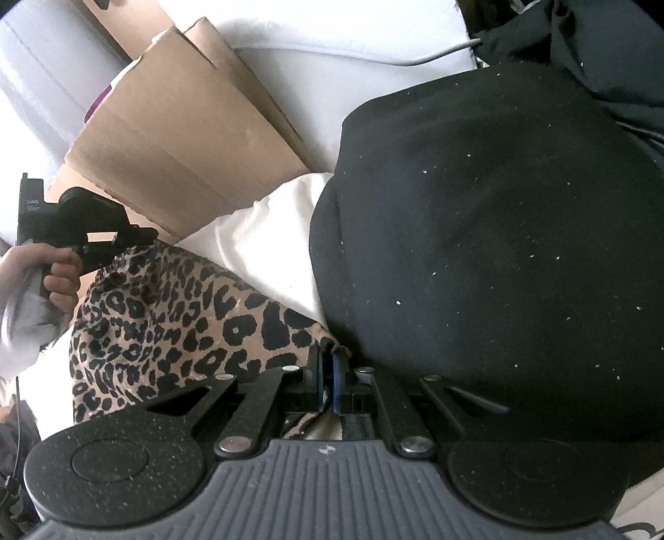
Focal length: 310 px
The leopard-print garment at (x=165, y=315) and the large black garment at (x=498, y=249) differ in depth, and the closer of them is the large black garment.
In the real scene, the white cloth at (x=265, y=245) and the large black garment at (x=498, y=249) are separated by 0.196 metres, point to point.
Given the spot at pixel (x=108, y=292) and the white cloth at (x=265, y=245), the farther one from the lens is the spot at pixel (x=108, y=292).
